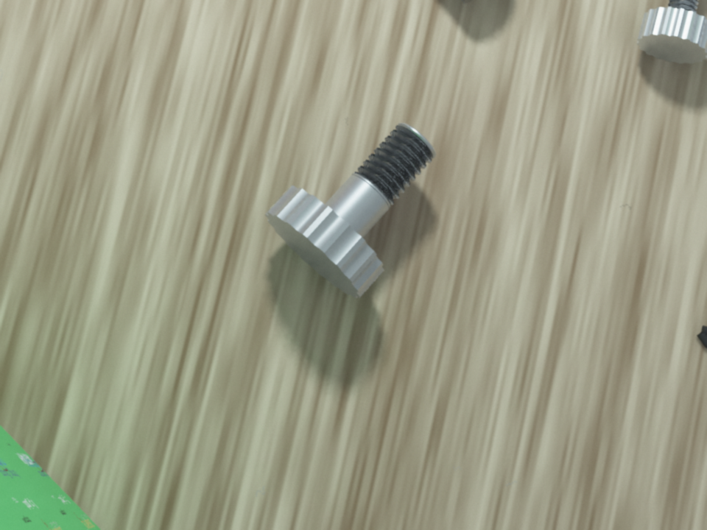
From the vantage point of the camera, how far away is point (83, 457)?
518 mm

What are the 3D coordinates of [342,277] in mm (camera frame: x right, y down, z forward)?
(-4, 5, 503)

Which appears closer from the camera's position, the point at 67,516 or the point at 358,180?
the point at 67,516

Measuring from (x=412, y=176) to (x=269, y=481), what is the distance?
130 millimetres

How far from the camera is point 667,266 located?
1.801ft

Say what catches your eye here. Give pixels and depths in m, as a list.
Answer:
- bolt (351, 212): 0.507 m

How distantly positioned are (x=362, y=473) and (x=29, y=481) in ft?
0.438

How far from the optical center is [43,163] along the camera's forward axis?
1.754ft

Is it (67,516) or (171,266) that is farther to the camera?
(171,266)

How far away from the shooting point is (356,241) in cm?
49.4

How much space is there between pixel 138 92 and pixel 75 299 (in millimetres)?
87

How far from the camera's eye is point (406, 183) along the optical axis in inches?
20.46

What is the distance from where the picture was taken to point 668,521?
0.533m

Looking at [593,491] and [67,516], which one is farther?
[593,491]

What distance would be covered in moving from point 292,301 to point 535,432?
109 mm

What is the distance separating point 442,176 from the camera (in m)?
0.547

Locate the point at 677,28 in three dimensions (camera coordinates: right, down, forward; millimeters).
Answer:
(128, -93, 535)

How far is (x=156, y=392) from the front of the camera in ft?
1.721
